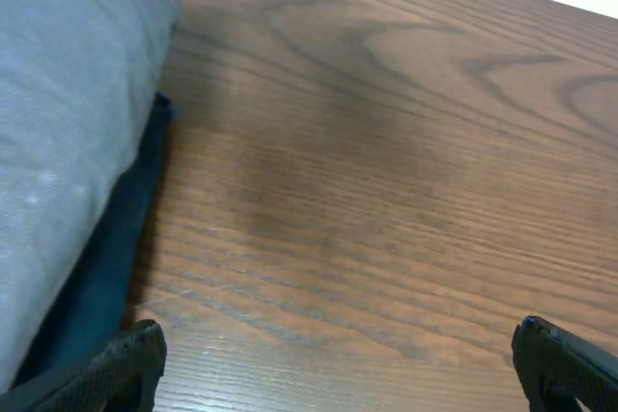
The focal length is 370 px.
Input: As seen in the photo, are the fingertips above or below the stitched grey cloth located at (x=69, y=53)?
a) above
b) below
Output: b) below
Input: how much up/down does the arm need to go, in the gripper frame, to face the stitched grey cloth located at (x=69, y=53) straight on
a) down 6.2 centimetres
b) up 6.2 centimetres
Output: b) up 6.2 centimetres
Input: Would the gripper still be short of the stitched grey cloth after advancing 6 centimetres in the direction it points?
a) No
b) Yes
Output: b) Yes
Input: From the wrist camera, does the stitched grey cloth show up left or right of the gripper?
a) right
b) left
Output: b) left
